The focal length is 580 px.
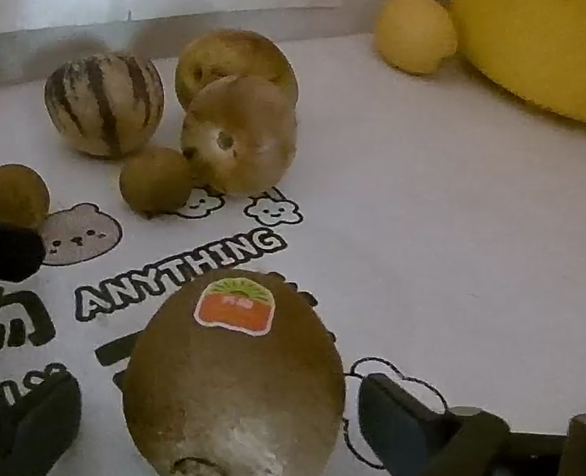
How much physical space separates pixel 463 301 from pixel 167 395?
0.461 ft

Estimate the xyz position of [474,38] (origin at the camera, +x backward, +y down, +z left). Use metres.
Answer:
(-0.384, -0.140, -0.132)

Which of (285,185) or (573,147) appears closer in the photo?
(285,185)

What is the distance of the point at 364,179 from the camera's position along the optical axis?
281 mm

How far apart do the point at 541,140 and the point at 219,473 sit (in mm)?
318

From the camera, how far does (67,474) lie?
0.464ft

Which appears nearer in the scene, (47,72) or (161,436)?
(161,436)

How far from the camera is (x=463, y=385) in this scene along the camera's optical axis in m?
0.194

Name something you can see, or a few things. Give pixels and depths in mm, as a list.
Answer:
- orange sticker (236,310): 134 mm

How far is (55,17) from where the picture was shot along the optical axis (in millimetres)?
274

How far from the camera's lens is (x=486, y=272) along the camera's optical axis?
9.59 inches

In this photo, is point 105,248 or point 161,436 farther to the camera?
point 105,248

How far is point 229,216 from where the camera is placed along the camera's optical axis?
0.787ft

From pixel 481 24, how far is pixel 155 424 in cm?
35.2

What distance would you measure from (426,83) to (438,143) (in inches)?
3.19

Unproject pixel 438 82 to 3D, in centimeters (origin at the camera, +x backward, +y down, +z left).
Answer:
(-39.4, -10.9, -10.5)

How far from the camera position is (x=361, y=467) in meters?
0.162

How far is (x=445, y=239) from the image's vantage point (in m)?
0.256
